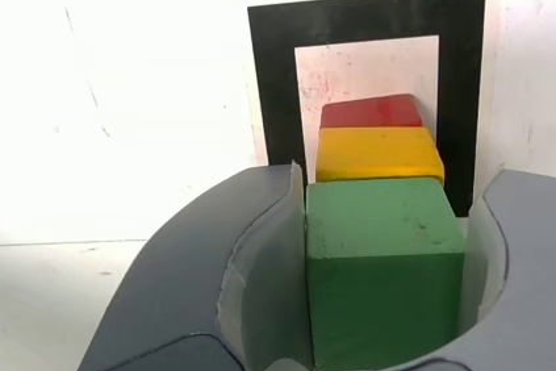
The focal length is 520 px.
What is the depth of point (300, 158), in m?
0.247
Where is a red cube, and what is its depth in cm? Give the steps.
Location: (372, 112)
Edges: (321, 112), (418, 110)
Size in the image = √((418 − 321)² + (112 − 110)²) = 97 px
True size ≈ 4.2 cm
Depth = focal length × true size / size in the image = 520 × 4.2 / 97 = 22.5 cm
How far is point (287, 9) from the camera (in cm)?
21.4
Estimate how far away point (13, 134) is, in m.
0.252
